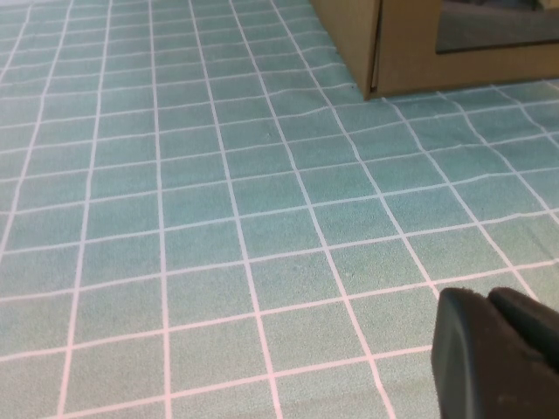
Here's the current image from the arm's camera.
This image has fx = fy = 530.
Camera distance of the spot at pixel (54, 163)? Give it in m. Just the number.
0.390
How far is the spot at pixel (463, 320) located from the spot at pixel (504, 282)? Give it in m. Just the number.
0.204
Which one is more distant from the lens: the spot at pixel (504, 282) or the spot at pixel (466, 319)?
spot at pixel (504, 282)
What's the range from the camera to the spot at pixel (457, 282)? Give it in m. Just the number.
0.286
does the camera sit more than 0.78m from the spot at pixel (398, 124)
no
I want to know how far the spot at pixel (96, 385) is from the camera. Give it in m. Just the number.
0.248
